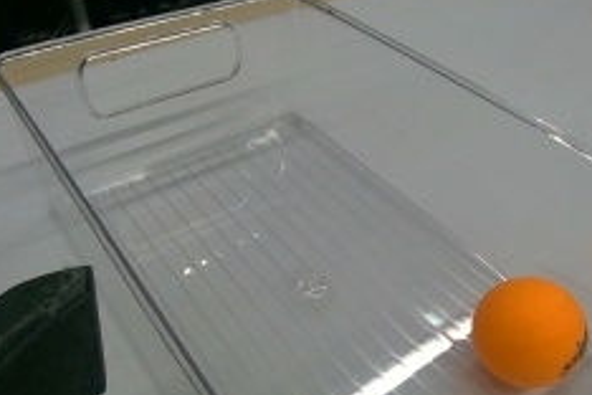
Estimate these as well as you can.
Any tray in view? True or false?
true
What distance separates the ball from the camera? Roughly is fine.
19cm
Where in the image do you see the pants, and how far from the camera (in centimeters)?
not in frame
